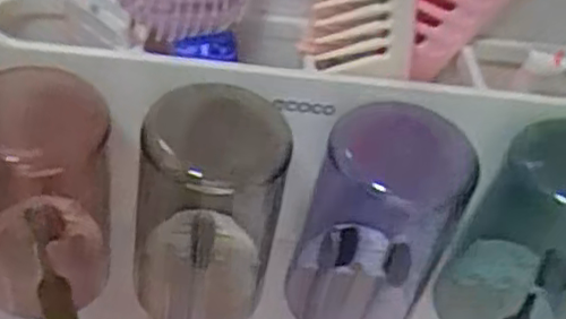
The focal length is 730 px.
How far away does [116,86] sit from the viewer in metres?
0.33

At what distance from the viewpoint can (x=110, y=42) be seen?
1.119 feet

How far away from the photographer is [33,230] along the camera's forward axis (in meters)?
0.36

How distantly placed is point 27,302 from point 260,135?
16.9 centimetres

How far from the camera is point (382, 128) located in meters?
0.32

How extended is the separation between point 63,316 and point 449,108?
0.23 m

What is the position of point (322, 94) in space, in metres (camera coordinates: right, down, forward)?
(0.018, -0.030, 0.351)

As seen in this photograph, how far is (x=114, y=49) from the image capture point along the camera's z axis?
0.34 meters

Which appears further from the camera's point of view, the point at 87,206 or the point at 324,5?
the point at 87,206

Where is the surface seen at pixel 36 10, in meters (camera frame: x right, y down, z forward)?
(-0.124, -0.075, 0.365)

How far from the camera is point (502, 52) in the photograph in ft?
1.28

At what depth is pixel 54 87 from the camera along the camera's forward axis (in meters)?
0.31

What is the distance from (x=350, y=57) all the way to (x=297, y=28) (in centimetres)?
3.4

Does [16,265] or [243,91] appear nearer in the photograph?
[243,91]

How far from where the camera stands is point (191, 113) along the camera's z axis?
32.6 centimetres

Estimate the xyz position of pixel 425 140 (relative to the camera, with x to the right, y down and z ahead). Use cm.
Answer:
(6.0, -0.8, 32.2)

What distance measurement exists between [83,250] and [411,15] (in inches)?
7.87

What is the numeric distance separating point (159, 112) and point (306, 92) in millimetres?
69

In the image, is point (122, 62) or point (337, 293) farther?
point (337, 293)

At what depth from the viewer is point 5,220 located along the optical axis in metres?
0.36
